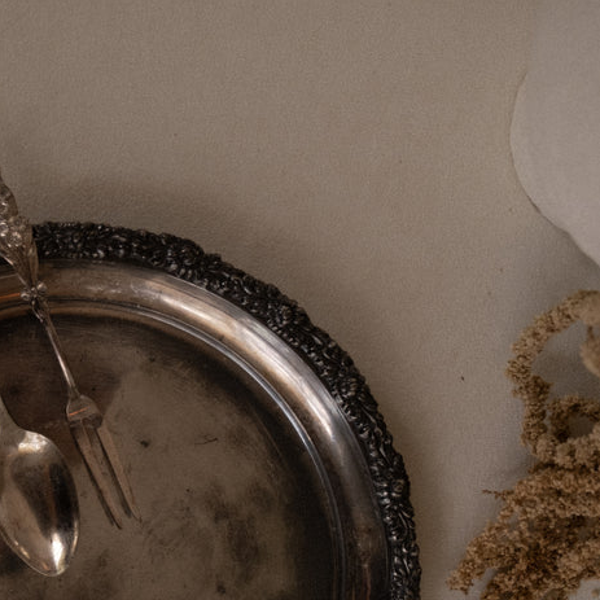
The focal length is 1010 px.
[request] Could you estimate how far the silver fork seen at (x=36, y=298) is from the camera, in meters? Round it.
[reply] Looks like 0.35 meters.
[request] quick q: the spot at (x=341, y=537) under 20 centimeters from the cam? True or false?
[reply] False
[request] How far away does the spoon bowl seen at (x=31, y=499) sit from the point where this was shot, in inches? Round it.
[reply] 14 inches, roughly.
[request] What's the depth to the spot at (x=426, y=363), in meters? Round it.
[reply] Around 0.37 meters.
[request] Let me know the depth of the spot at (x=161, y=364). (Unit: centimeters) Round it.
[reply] Around 36 centimeters.
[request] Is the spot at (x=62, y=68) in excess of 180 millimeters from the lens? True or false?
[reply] True
